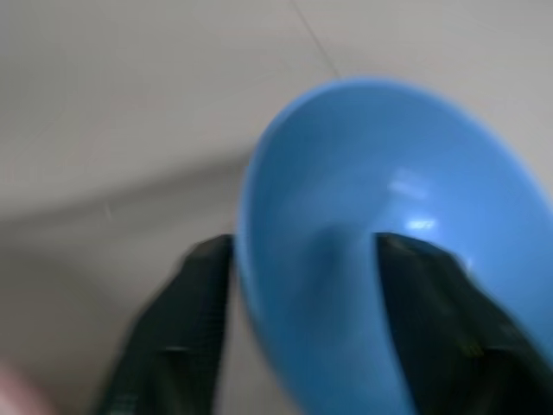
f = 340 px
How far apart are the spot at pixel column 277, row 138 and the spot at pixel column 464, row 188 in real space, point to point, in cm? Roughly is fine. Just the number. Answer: 9
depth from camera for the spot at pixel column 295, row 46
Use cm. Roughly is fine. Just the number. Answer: 22
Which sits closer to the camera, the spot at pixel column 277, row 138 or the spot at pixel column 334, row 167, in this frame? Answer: spot at pixel column 277, row 138
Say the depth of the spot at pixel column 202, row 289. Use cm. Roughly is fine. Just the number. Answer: 7
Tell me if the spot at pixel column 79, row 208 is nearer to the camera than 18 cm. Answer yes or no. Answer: yes
